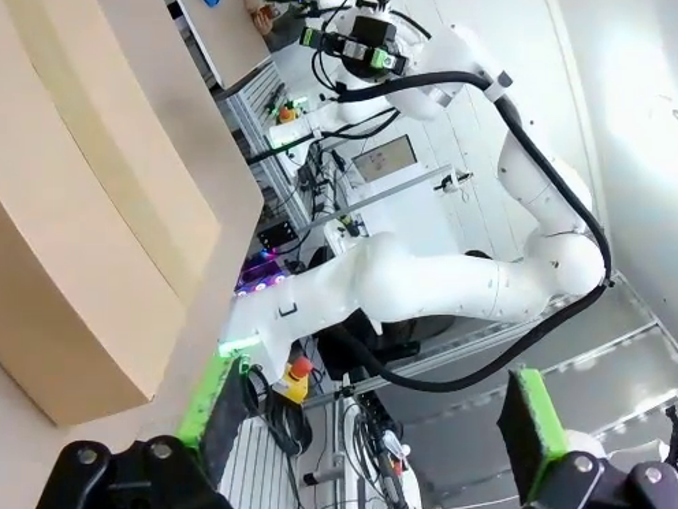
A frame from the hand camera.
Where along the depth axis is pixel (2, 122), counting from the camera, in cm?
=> 24.6 centimeters
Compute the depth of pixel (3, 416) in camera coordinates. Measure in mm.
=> 277 millimeters
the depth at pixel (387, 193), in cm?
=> 200.7 centimeters
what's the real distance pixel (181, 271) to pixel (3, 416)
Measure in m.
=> 0.188 meters
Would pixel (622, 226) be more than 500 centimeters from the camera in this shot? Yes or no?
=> no
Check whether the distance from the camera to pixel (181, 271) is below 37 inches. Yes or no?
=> yes
